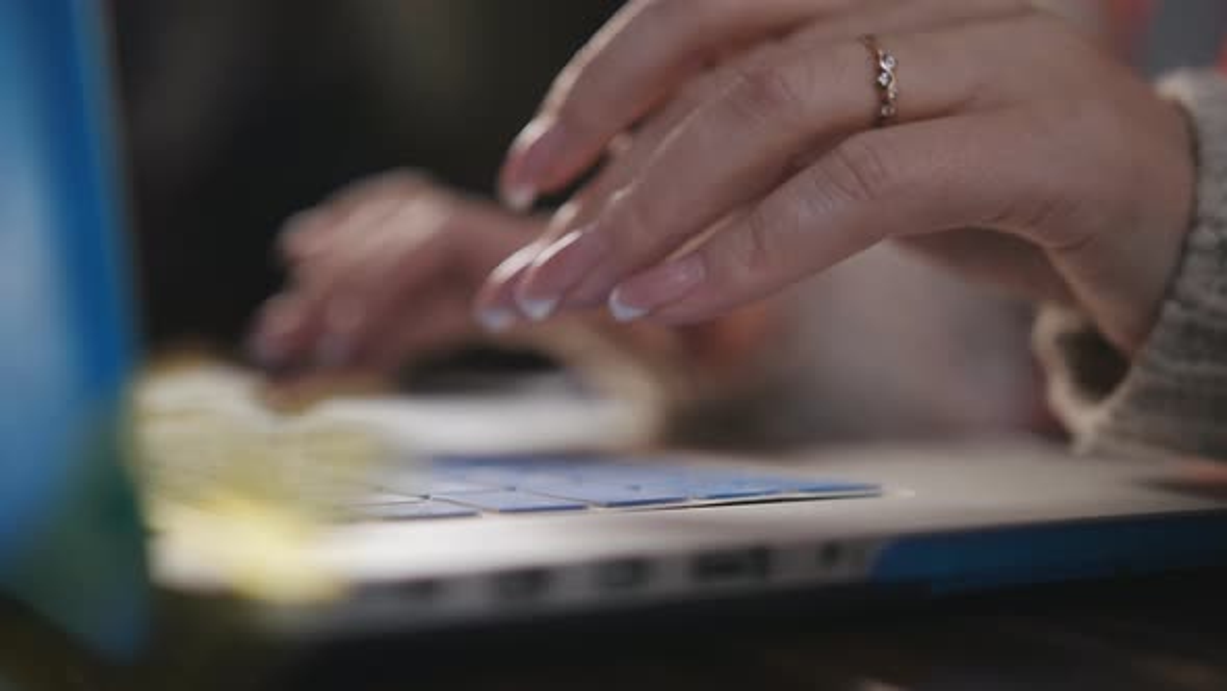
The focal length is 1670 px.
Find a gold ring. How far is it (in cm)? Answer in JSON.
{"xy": [884, 80], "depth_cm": 30.2}
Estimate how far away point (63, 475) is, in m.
0.225
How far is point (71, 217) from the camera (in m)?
0.223
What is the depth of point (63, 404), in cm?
22.4
